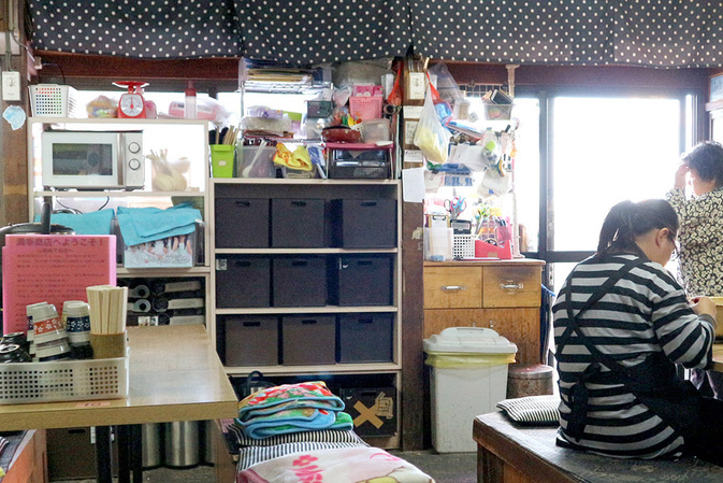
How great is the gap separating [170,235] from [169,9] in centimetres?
117

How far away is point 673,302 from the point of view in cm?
259

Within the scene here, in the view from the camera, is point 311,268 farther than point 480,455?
Yes

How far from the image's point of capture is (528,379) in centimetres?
469

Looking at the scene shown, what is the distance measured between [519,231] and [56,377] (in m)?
3.76

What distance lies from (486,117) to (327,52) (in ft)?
3.43

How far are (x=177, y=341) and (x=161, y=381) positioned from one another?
3.01 feet

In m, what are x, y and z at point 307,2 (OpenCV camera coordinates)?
(-0.28, -1.24, 4.69)

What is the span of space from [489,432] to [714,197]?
1.63 m

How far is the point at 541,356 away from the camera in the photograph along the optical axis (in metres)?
5.20

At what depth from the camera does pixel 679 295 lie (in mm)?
2593

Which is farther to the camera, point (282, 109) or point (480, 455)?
point (282, 109)

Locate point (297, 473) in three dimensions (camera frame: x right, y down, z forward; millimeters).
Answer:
(-165, 592, 2226)

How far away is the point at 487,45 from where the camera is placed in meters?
4.80

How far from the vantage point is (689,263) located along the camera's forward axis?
4.27m

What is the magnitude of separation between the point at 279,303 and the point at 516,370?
4.35 feet

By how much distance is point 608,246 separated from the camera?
278 centimetres

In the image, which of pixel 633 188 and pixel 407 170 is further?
pixel 633 188

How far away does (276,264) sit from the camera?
184 inches

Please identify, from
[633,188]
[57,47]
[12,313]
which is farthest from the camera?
[633,188]

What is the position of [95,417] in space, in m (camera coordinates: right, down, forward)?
(-0.57, 0.38, 1.87)

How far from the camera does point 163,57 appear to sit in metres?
4.59

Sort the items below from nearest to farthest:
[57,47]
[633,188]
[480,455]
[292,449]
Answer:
[292,449]
[480,455]
[57,47]
[633,188]
